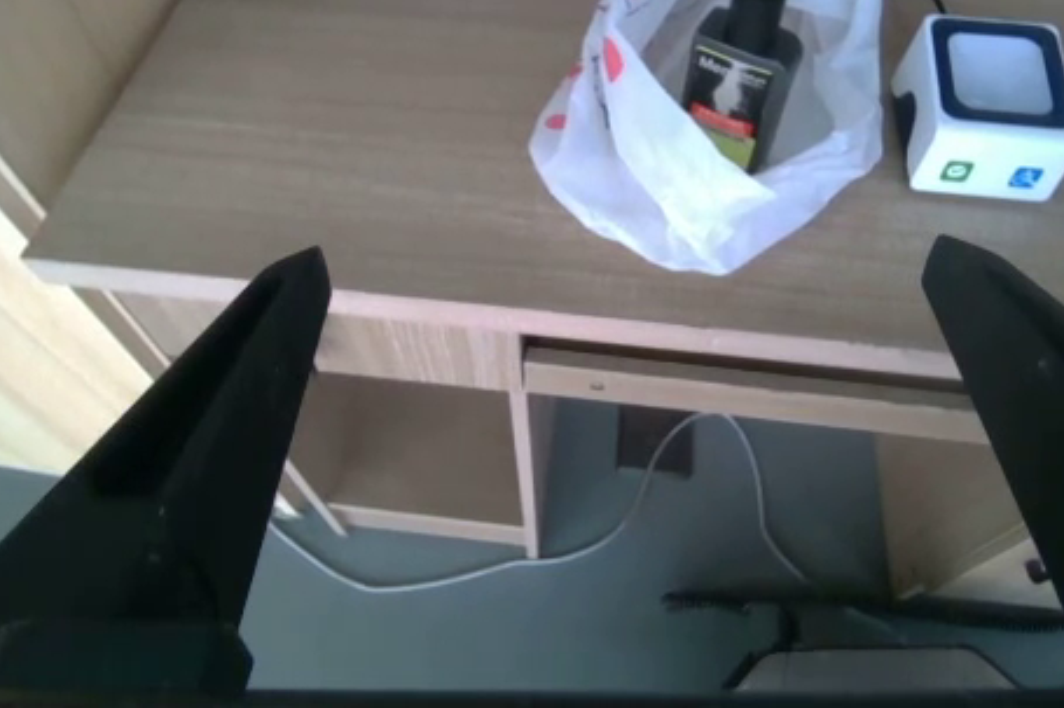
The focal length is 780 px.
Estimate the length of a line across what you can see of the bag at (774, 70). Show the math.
Physical size ≈ 20.7 cm
Opposite edges: (582, 68), (881, 72)
Size in the image = √((881 − 582)² + (72 − 68)²) = 299 px
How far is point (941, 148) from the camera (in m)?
0.484
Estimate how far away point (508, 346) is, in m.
0.527
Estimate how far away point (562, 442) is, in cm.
113.9
